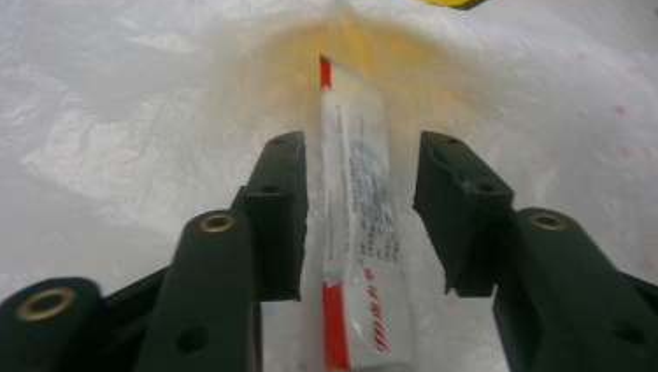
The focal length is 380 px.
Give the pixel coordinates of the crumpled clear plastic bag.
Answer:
[128, 111]

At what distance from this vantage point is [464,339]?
0.106 metres

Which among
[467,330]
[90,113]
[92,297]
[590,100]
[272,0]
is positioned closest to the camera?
[92,297]

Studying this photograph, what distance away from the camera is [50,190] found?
123 millimetres

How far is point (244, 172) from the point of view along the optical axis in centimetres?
13.3

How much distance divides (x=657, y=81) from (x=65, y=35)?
0.270 meters

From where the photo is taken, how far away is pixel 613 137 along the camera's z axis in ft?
0.518

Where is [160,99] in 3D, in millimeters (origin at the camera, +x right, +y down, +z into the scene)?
(-64, -33, 148)

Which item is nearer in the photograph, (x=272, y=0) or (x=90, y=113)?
(x=90, y=113)

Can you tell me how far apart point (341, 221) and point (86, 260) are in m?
0.075

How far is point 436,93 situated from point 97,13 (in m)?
0.151

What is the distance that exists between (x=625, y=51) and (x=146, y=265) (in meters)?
0.242

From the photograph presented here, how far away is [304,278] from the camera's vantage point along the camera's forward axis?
0.352 feet

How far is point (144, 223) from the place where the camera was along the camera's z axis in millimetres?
119

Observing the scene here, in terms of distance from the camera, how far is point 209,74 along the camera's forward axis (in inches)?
6.24

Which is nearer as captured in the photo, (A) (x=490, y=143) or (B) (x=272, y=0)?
(A) (x=490, y=143)

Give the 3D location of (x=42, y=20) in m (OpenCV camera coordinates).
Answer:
(-0.119, -0.069, 0.162)

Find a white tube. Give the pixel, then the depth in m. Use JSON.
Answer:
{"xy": [360, 234], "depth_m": 0.096}

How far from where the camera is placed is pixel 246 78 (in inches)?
6.31
